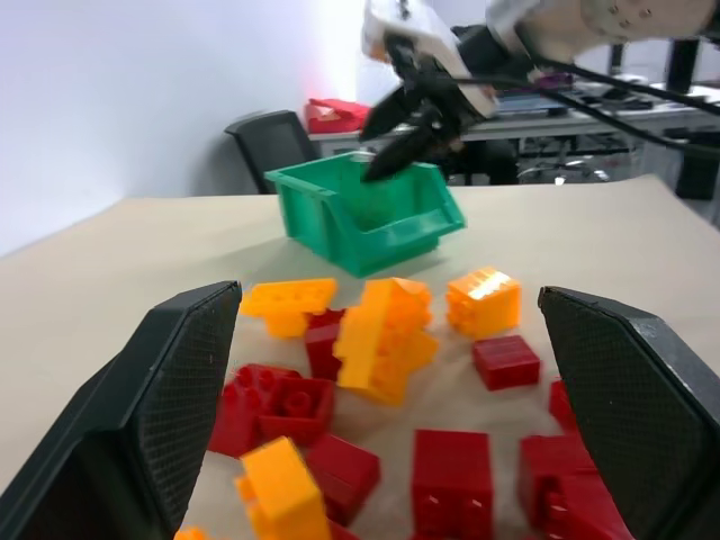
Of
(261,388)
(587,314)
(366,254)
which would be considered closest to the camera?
(587,314)

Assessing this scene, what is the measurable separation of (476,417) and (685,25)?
273 mm

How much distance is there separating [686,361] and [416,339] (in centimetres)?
22.3

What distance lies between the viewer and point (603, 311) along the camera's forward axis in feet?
0.26

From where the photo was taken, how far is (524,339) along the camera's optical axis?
1.041ft

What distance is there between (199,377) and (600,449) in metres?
0.07

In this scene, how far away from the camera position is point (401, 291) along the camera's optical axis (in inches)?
10.99

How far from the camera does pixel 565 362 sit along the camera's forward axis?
0.301ft

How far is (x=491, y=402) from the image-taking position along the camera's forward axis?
26.7 cm

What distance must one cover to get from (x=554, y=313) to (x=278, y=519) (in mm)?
133

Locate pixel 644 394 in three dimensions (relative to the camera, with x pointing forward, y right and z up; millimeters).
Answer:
(67, 43, -19)

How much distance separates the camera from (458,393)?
277mm

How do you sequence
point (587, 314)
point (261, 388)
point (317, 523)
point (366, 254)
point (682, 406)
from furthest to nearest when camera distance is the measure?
1. point (366, 254)
2. point (261, 388)
3. point (317, 523)
4. point (587, 314)
5. point (682, 406)

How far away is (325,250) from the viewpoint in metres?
0.49

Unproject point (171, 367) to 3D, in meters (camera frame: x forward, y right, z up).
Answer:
(0.065, -0.028, -0.014)

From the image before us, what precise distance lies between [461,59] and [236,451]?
298 mm

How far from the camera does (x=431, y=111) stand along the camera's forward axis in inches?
12.84

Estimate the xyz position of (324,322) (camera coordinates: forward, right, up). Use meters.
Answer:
(0.312, -0.025, -0.036)

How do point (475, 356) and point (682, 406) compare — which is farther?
point (475, 356)

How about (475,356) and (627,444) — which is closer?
(627,444)

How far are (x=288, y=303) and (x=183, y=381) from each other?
26.7cm

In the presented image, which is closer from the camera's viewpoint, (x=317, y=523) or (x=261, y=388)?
(x=317, y=523)

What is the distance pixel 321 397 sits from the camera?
0.26 metres
